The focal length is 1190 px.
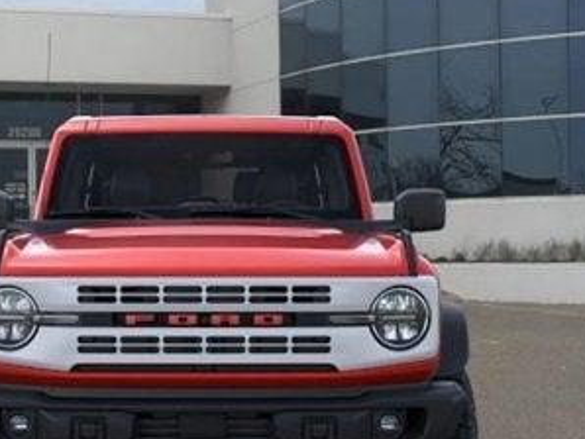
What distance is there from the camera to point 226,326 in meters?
4.39

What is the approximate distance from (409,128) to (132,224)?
56.6 feet

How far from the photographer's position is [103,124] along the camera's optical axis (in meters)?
5.88

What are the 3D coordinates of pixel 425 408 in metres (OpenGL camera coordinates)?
(0.49, -0.70, -4.44)

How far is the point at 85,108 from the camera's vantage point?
25.7 m

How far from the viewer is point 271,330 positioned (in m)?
4.39

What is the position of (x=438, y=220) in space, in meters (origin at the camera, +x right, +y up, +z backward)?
(0.68, 0.00, -5.61)

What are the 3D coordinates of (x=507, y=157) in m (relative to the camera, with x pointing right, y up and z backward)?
(3.76, 1.08, -21.22)

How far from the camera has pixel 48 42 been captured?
23909 mm

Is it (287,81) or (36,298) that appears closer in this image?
(36,298)

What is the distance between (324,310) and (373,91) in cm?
1864

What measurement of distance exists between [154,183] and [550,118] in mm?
15999

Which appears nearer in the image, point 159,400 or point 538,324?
point 159,400

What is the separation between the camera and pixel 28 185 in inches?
989

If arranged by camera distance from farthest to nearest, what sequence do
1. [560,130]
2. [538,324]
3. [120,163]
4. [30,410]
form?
1. [560,130]
2. [538,324]
3. [120,163]
4. [30,410]

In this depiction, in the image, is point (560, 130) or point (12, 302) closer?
point (12, 302)

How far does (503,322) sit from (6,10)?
12.8 meters

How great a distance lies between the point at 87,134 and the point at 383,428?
2303mm

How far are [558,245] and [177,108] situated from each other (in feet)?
33.1

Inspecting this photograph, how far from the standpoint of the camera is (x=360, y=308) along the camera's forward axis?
445cm

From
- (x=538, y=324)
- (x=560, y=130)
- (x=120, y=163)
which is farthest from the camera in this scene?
(x=560, y=130)

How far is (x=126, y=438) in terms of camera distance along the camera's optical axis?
4.26 meters

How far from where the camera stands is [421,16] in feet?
72.6
